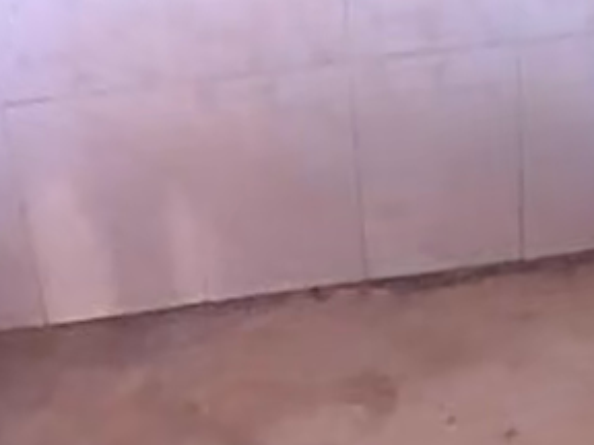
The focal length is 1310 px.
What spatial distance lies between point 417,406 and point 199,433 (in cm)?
23.4

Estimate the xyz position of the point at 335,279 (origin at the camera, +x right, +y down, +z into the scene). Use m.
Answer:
(0.046, 0.068, 1.574)

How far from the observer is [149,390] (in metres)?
1.460

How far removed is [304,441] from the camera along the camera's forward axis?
136.2 cm

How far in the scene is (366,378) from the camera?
1.418 metres

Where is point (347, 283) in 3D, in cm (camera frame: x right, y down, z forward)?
(6.1, 7.3, 157.4)

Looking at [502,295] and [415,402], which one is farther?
[502,295]

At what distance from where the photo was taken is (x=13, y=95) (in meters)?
1.346

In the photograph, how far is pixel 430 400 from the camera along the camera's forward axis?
1.388 meters

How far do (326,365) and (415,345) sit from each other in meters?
0.106

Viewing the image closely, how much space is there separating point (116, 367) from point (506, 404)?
0.456m

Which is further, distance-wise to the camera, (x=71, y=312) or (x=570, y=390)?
(x=71, y=312)

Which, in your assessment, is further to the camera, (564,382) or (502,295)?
(502,295)

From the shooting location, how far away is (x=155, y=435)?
55.23 inches

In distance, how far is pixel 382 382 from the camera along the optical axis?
1.415 m

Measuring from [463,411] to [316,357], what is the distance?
0.583ft

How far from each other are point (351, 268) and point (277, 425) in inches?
9.77

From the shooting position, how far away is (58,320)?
1544 millimetres

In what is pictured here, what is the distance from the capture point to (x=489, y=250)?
1564 millimetres

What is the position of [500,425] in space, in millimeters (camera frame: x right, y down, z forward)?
(209, 209, 1355)

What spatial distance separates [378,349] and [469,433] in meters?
0.161
